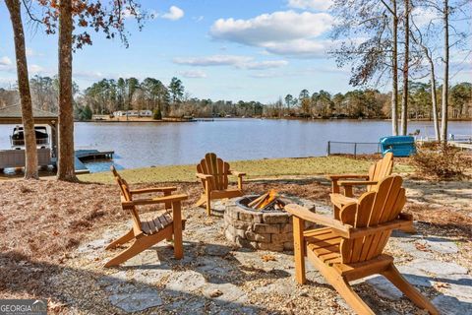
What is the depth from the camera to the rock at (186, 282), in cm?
279.5
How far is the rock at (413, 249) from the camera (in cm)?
347.2
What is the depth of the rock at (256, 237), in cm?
345.3
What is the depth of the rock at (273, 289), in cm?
266.4
